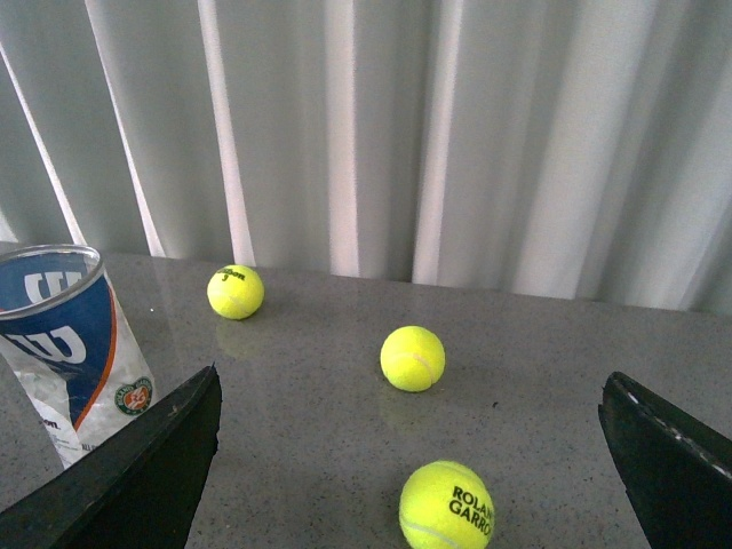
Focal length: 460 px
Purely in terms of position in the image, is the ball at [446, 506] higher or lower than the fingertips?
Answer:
Lower.
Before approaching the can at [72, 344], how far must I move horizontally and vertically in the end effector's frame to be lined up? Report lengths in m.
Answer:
0.184m to the left, then 0.099m down.
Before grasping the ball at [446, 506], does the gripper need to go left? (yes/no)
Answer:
No.
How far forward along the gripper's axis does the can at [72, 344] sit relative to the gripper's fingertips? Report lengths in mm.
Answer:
137mm.
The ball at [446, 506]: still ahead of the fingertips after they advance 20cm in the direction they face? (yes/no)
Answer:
No.
